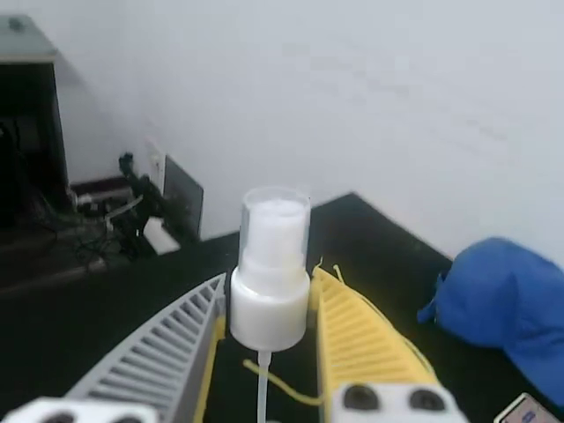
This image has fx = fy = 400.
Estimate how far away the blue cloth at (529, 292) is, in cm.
52.4
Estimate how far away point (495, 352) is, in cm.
53.3
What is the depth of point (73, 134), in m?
1.770
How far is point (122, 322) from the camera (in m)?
0.488
